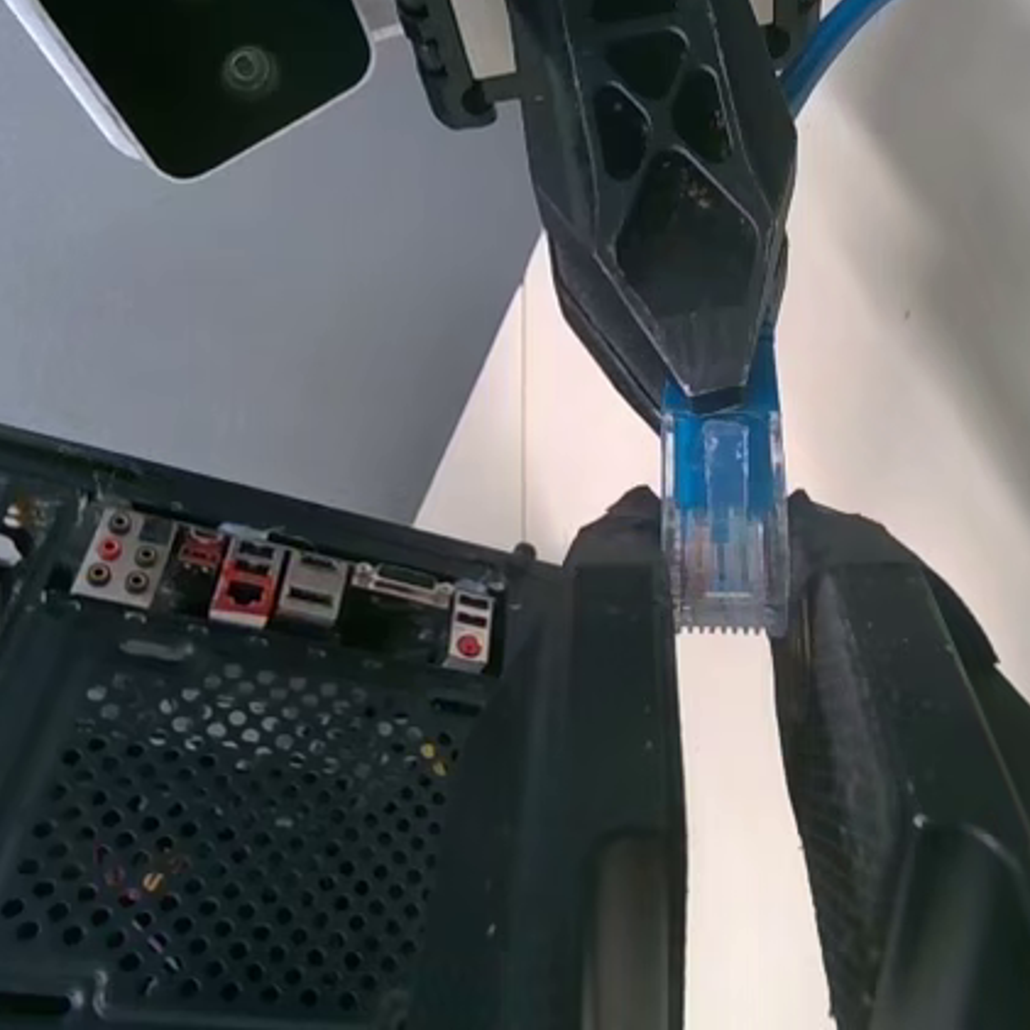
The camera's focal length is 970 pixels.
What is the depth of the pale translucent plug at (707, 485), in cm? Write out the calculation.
Real size ≈ 1.1 cm
Edge pixels: (664, 487), (784, 482)
Size in the image = √((784 − 664)² + (487 − 482)²) = 120 px
Depth = focal length × real size / size in the image = 970 × 1.1 / 120 = 8.9 cm
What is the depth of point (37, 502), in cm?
30.0
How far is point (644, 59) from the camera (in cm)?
9.8
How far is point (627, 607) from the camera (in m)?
0.074
